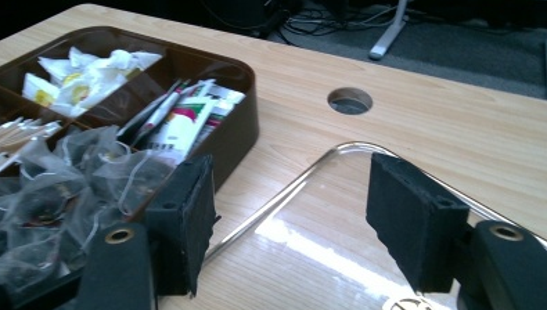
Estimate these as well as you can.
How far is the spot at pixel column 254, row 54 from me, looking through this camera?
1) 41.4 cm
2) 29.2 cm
1) 41.4 cm
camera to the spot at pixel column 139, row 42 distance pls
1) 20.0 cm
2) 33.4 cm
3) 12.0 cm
2) 33.4 cm
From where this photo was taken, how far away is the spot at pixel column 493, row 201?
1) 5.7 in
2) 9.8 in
2) 9.8 in
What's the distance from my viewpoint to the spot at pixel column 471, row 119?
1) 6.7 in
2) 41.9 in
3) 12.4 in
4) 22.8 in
3) 12.4 in
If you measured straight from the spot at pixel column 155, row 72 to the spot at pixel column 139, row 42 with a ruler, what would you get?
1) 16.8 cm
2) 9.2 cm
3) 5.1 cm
3) 5.1 cm
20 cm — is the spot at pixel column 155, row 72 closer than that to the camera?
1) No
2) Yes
1) No
